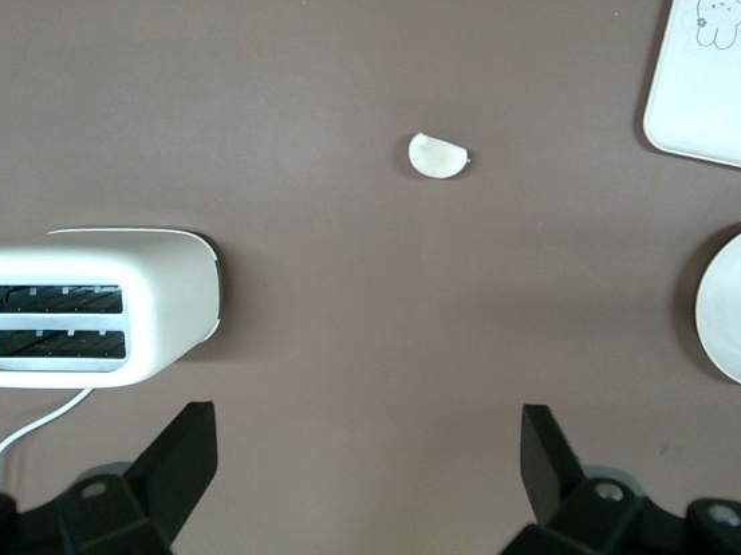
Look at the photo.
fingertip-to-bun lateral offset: 5 centimeters to the right
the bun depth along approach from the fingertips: 41 centimeters
